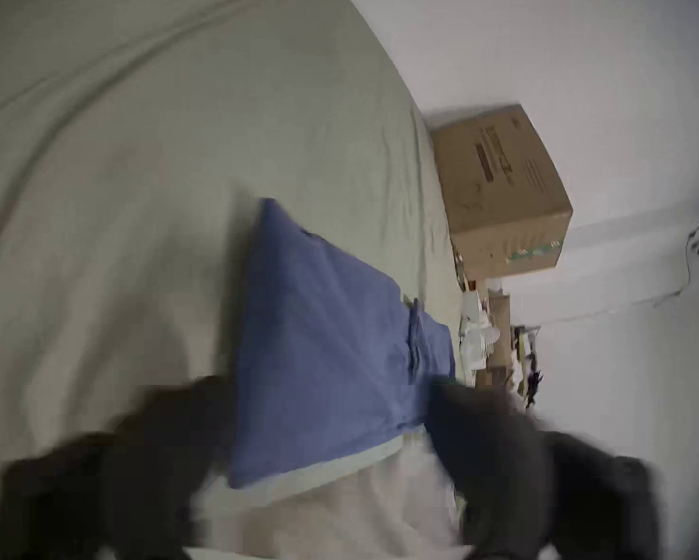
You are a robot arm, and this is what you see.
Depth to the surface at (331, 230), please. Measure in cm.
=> Around 25.8 cm
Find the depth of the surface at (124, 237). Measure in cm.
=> Around 9.7 cm
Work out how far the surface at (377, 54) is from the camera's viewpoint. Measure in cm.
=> Around 63.2 cm
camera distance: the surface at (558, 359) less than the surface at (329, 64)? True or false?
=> False
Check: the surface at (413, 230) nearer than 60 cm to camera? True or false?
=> True
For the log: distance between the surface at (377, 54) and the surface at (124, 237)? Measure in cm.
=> Around 87.4 cm
